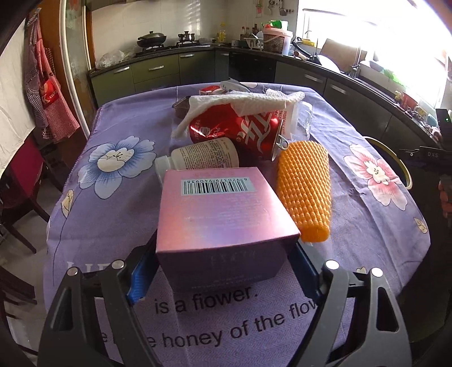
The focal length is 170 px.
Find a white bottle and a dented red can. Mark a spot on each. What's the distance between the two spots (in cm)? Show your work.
White bottle: pixel (217, 153), depth: about 17.2 cm
Dented red can: pixel (258, 133), depth: about 17.6 cm
Gap across the image: about 4.8 cm
Depth gap = 17.6 - 17.2 = 0.4 cm
Total distance = sqrt(gap across the image^2 + depth gap^2) = sqrt(4.8^2 + 0.4^2) = 4.8 cm
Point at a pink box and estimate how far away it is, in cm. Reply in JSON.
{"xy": [226, 231], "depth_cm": 8.3}
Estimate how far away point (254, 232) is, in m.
0.083
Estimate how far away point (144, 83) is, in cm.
132.5
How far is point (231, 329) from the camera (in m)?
0.099
